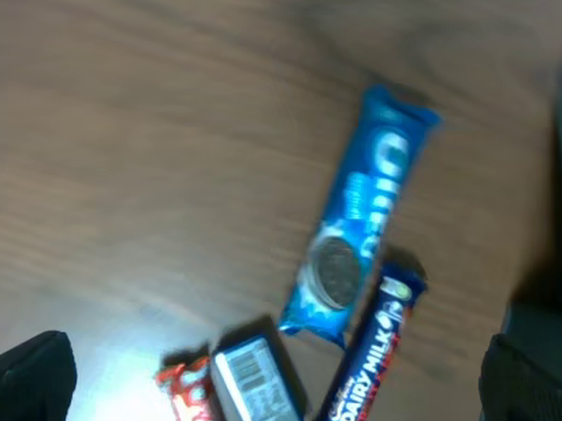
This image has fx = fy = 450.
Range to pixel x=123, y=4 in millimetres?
338
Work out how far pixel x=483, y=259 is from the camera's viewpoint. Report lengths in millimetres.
348
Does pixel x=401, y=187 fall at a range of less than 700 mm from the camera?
Yes.
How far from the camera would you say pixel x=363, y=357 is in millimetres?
325
